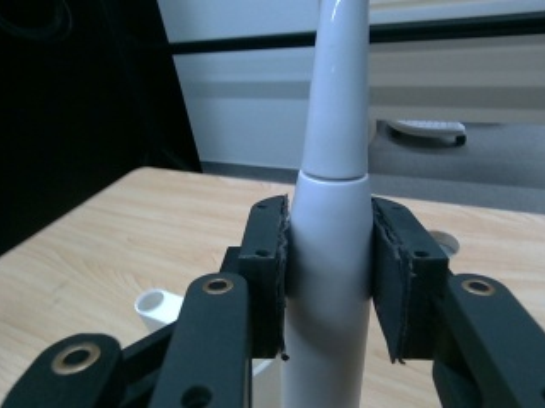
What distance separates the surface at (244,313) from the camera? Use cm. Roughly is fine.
6 cm
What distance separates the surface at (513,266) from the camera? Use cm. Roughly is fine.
36 cm
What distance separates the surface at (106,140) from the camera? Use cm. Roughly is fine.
144 cm
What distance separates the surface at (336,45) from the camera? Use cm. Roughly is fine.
8 cm
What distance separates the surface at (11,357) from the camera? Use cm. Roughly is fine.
38 cm
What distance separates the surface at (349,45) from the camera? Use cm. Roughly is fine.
8 cm
